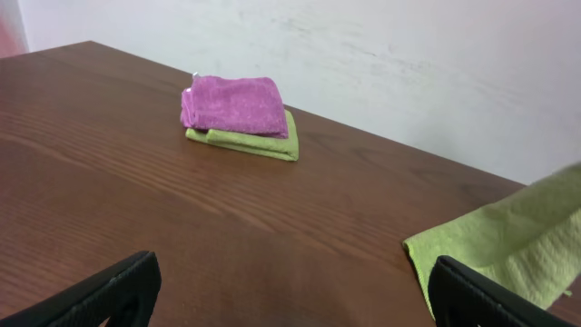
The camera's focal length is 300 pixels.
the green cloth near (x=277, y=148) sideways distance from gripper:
Left 2.3 cm.
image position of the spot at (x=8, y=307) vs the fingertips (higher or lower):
Lower.
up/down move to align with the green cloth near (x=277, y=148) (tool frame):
Down 10.1 cm.
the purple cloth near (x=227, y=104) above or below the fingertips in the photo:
Above.
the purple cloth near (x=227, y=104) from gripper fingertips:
37.8 cm.
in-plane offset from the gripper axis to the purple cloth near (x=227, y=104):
Left 9.8 cm / down 4.2 cm.
